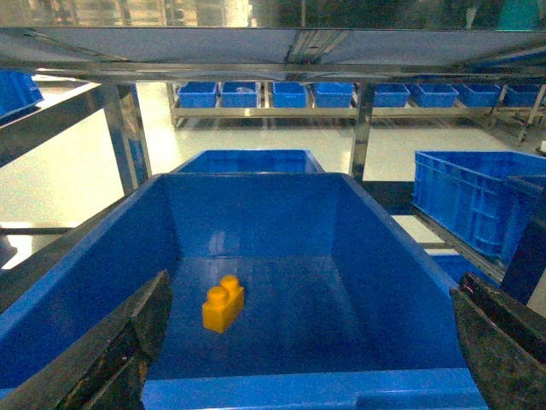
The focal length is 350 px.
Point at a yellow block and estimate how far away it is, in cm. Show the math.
Location: (223, 305)
Edge pixels: (205, 327), (238, 282)
Size in pixels = √((238 − 205)² + (327 − 282)²) = 56 px
Actual size ≈ 7.6 cm
Depth = focal length × actual size / size in pixels = 350 × 7.6 / 56 = 47.5 cm
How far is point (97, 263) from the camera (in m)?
0.365
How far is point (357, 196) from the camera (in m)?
0.533
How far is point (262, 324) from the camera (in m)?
0.499
